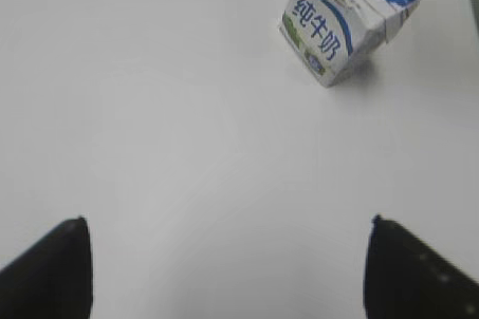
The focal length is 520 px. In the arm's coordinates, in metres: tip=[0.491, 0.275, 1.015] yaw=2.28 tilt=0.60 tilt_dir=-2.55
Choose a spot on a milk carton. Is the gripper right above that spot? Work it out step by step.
Milk carton: pixel (349, 4)
Spot straight below the gripper: (194, 252)
Offset right in the image ≈ 0.085 m
Offset up in the image ≈ 0.146 m
Image right, in the arm's axes = (cos(yaw), sin(yaw)) = (cos(2.28), sin(2.28)) = (-0.651, 0.759)
Image up, in the arm's axes = (-sin(yaw), cos(yaw)) = (-0.759, -0.651)
Move = offset right · image right + offset up · image up = 0.085 · (-0.651, 0.759) + 0.146 · (-0.759, -0.651) = (-0.166, -0.031) m
New position = tip + move = (0.491, 0.275) + (-0.166, -0.031) = (0.325, 0.244) m
Distance to move = √((-0.166)² + (-0.031)²) = 0.169 m
Lined up (within 0.02 m)? 0.169 ≥ 0.02, so no
